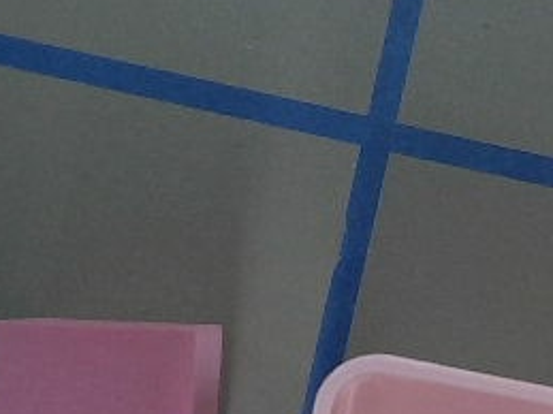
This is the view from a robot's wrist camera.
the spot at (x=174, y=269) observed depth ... 341 mm
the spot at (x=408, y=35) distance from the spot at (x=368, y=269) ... 82 mm
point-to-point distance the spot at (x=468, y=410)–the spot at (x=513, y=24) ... 135 mm
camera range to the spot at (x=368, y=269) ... 338 mm
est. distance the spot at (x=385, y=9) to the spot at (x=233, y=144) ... 70 mm
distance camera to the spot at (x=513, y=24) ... 342 mm
